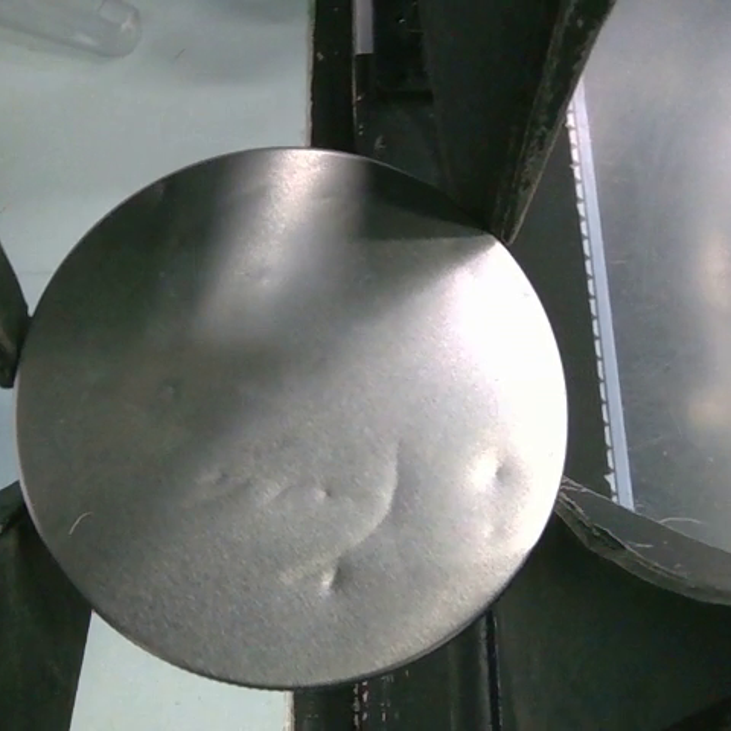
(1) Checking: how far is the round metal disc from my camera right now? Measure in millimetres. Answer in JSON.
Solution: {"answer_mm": 95}
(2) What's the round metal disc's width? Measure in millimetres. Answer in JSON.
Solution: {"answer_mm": 79}
